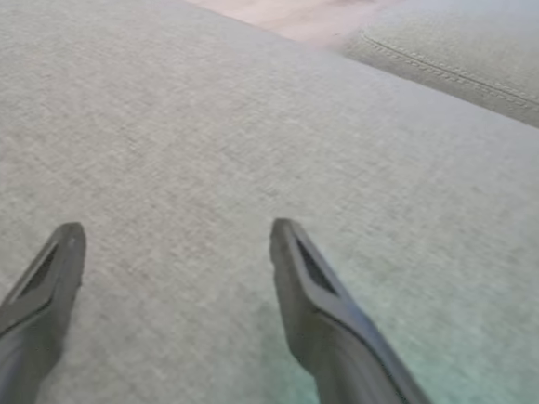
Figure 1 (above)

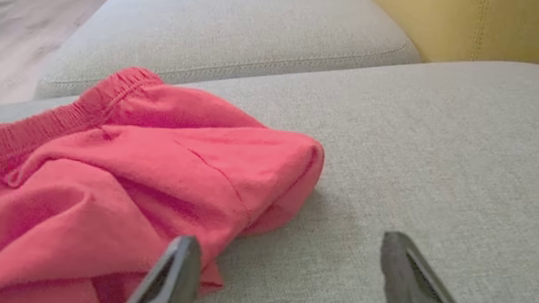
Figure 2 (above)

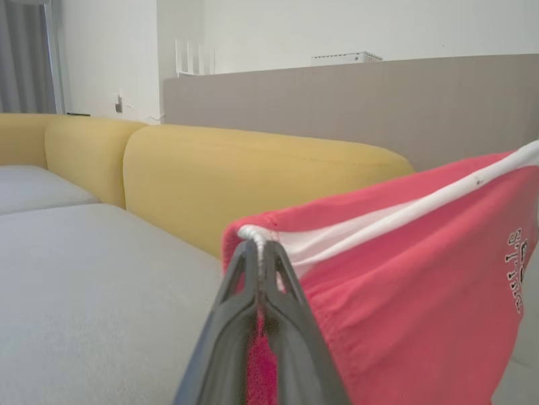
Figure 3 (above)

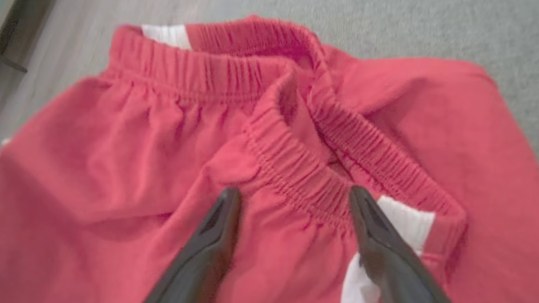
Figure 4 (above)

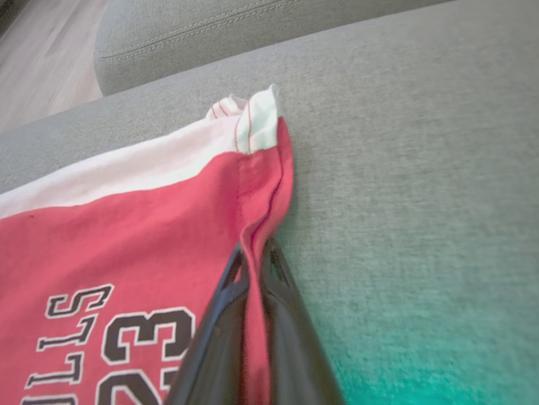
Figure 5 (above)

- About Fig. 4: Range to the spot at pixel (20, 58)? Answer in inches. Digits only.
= 61.2
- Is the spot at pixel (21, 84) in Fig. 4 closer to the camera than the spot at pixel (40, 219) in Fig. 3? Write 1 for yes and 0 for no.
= 0
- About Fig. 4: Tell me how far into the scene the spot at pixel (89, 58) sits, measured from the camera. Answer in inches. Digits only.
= 47.3
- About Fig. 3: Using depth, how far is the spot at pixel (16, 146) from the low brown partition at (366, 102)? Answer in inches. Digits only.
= 87.8
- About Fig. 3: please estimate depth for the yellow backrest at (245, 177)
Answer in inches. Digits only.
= 34.2
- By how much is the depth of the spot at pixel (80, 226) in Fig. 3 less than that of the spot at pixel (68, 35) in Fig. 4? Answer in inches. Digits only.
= 13.2
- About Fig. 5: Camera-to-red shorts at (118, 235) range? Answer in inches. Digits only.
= 4.1
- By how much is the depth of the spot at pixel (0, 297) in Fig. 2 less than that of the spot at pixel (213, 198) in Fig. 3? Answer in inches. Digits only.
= 32.7
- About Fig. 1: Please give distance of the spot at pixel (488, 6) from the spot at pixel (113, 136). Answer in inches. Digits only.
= 18.3
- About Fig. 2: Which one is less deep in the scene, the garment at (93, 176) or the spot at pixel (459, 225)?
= garment at (93, 176)
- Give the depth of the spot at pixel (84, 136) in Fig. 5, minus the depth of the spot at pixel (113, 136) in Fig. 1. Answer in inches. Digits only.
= 1.9
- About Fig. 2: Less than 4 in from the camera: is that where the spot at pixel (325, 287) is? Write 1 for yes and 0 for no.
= 0
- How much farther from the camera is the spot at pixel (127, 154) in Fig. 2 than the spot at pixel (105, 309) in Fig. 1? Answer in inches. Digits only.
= 4.2
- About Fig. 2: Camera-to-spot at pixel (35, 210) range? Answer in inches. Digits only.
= 6.3
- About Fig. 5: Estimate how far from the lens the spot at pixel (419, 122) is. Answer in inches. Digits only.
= 4.6
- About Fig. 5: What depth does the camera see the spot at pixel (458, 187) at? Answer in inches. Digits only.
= 3.8
